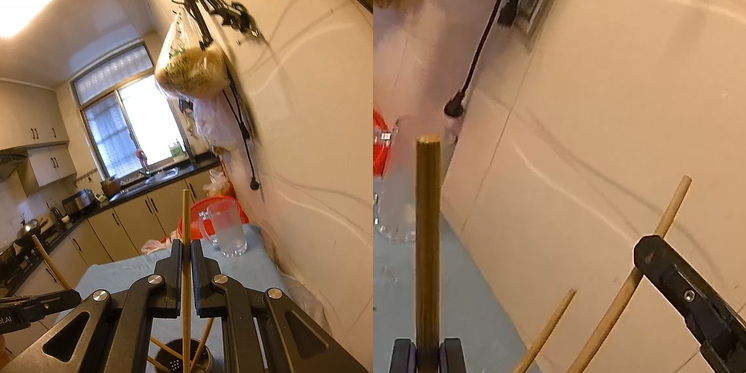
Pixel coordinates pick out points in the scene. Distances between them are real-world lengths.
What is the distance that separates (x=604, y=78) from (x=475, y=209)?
350mm

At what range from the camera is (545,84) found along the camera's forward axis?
1.942 ft

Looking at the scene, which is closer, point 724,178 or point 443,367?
point 443,367

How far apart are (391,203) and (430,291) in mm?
417

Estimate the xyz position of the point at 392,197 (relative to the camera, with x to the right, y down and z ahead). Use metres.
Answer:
(-0.209, 0.011, 0.476)

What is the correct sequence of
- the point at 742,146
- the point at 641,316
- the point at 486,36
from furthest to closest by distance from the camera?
the point at 486,36, the point at 641,316, the point at 742,146

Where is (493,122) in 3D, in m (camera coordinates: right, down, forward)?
(-0.109, -0.109, 0.679)

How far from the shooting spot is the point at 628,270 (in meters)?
0.497

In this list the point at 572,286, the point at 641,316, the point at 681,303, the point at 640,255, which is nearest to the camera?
the point at 681,303

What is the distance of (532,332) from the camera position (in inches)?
24.22

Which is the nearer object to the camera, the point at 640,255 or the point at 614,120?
the point at 640,255

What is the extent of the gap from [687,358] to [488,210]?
41.8 centimetres

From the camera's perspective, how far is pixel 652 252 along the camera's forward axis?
19.1 cm

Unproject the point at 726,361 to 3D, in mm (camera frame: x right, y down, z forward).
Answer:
(66, 59, 130)

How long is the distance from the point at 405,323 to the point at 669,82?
0.407m

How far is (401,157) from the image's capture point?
1.479ft

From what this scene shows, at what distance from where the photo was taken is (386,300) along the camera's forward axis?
0.407m

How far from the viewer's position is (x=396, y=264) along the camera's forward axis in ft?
1.506

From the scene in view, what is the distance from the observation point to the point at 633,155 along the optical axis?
1.620ft

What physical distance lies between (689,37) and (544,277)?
39.4 centimetres

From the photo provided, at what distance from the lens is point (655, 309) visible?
467 mm

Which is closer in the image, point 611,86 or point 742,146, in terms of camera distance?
point 742,146

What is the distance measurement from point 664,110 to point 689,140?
47 millimetres
